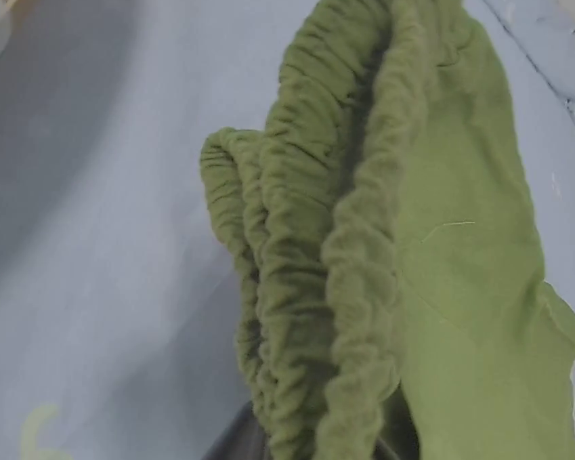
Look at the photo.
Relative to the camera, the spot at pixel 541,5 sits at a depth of 464 mm.
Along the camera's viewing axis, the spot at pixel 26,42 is 110 mm out.
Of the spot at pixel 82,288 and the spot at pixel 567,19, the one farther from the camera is the spot at pixel 567,19.
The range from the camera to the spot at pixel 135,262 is 127 mm.
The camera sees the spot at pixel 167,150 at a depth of 140 mm.
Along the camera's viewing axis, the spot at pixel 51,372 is 103 mm out.
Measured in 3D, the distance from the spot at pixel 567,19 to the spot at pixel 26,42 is 883 mm.
